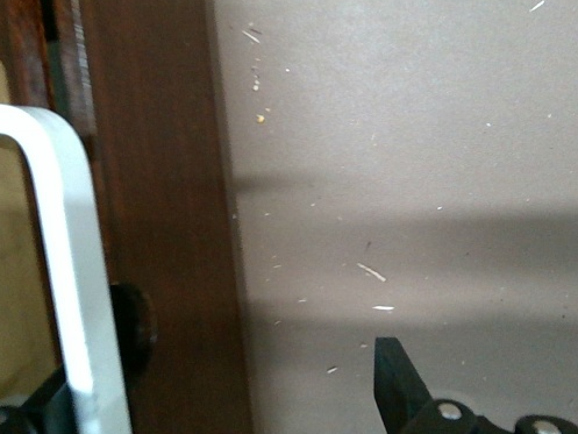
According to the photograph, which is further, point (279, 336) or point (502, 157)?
point (279, 336)

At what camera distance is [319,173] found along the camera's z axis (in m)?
0.244

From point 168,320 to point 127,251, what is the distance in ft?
0.132

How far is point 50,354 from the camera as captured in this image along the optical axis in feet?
0.460

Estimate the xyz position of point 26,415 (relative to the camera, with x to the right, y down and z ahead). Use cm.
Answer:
(-6.2, 4.7, 10.5)

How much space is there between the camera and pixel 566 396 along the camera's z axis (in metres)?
0.230

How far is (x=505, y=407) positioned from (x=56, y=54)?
0.860 feet

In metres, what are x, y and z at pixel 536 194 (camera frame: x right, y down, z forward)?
(0.117, -0.011, 0.216)

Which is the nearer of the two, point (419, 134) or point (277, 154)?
point (419, 134)

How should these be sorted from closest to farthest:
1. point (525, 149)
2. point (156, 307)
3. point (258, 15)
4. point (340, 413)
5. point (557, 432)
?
point (557, 432) < point (156, 307) < point (525, 149) < point (258, 15) < point (340, 413)

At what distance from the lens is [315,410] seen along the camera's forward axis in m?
0.273

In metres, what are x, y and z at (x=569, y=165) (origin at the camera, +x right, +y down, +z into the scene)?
(0.129, -0.024, 0.210)

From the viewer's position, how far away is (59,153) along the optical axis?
114mm

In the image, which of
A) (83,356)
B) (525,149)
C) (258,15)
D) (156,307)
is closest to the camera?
(83,356)

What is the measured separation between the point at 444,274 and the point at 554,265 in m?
0.050

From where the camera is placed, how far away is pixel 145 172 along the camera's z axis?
0.180 m

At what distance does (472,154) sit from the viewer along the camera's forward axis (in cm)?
22.0

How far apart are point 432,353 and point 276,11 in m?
0.200

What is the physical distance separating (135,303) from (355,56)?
159 mm

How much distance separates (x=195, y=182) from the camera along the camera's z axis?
0.719ft

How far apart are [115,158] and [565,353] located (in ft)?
0.744

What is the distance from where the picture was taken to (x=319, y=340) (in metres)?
0.264
